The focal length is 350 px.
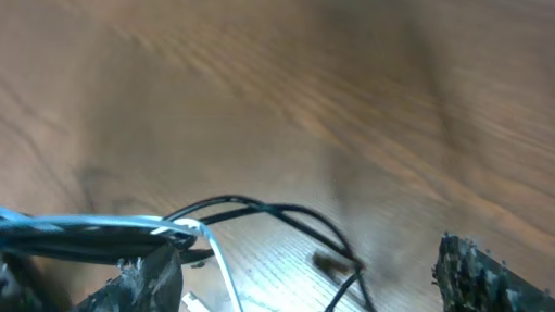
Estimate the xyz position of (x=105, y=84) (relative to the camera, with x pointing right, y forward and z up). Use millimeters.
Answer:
(-268, 567, 113)

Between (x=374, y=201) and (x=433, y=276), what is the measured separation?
0.087m

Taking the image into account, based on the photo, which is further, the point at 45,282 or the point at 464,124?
the point at 45,282

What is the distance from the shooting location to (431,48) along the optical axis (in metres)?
0.354

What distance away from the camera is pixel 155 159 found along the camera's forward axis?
493 millimetres

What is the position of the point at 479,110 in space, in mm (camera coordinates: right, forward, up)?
(194, 324, 44)

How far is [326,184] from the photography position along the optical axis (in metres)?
0.379

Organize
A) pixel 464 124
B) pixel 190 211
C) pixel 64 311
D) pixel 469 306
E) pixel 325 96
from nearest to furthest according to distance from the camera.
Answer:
pixel 469 306 → pixel 464 124 → pixel 325 96 → pixel 190 211 → pixel 64 311

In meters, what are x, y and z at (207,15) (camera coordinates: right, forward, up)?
(-0.097, 0.499, 0.198)

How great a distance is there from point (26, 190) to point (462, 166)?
25.73 inches

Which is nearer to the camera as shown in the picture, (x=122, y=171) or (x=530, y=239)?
(x=530, y=239)

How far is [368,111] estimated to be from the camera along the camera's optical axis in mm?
372

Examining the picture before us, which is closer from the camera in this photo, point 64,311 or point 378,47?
point 378,47

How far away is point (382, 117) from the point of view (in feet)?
1.194

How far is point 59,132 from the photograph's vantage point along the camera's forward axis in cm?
59.6

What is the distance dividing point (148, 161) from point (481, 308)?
0.482m

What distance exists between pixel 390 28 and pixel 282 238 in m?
0.259

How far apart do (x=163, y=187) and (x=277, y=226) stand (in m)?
0.176

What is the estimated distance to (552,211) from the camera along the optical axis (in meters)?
0.285

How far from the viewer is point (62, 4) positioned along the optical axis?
661 millimetres

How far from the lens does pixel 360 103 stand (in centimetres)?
37.8

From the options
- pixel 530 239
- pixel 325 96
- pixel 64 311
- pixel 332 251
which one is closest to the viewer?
pixel 530 239

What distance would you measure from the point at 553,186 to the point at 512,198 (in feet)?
0.111
